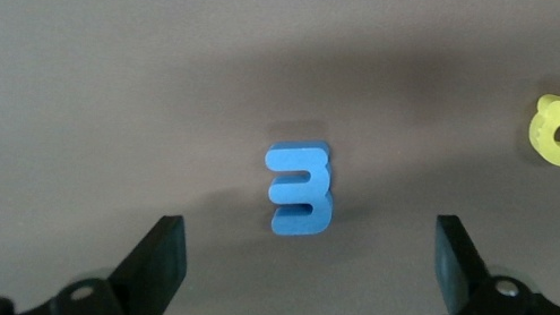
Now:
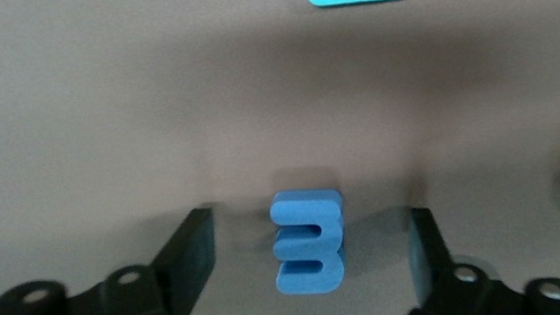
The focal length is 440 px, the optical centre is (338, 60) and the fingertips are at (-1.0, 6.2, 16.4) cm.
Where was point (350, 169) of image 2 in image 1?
[336, 121]
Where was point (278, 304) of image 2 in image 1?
[273, 246]
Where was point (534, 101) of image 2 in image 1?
[497, 61]
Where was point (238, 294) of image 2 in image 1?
[237, 237]
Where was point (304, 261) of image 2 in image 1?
[296, 204]
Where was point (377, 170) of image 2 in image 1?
[360, 122]
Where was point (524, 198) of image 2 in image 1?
[491, 149]
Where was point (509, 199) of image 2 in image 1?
[478, 150]
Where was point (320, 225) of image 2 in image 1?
[309, 171]
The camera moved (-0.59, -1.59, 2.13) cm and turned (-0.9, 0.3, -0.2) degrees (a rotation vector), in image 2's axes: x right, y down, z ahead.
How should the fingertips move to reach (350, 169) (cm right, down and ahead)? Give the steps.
In image 1: (336, 121)
Lens distortion: small
With the camera's turn undone = (336, 121) rotated by (0.9, -0.3, 0.2) degrees = (334, 114)
Parallax in y = 114 - 169 = -55 px
Pixels from centre = 114 - 60 = 54 px
Depth = (focal length * move down - pixels from centre * move ahead) / parallax = (440 * (-1.59) - 54 * 2.13) / (-55) = (-699.6 - 115.02) / (-55) = -814.62 / (-55) = 14.8 cm
Right of the camera = (x - centre x) * depth / focal length = (350 - 338) * 14.8 / 440 = 0.4 cm
Down from the camera = (y - centre y) * depth / focal length = (169 - 60) * 14.8 / 440 = 3.7 cm
From the fingertips = (right, down, depth) - fingertips = (0.4, 3.7, 14.8) - (-1.0, 6.2, 16.4) = (1.4, -2.5, -1.6) cm
If I closed now, would that point be between the fingertips? no
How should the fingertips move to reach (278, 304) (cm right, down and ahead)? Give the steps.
In image 1: (273, 246)
Lens distortion: small
With the camera's turn undone = (273, 246) rotated by (0.9, -0.3, 0.2) degrees = (270, 238)
Parallax in y = 238 - 304 = -66 px
Pixels from centre = 238 - 60 = 178 px
Depth = (focal length * move down - pixels from centre * move ahead) / parallax = (440 * (-1.59) - 178 * 2.13) / (-66) = (-699.6 - 379.14) / (-66) = -1078.74 / (-66) = 16.3 cm
Right of the camera = (x - centre x) * depth / focal length = (278 - 338) * 16.3 / 440 = -2.2 cm
Down from the camera = (y - centre y) * depth / focal length = (304 - 60) * 16.3 / 440 = 9.0 cm
From the fingertips = (right, down, depth) - fingertips = (-2.2, 9.0, 16.3) - (-1.0, 6.2, 16.4) = (-1.2, 2.8, -0.1) cm
If I closed now, would that point be between the fingertips? no
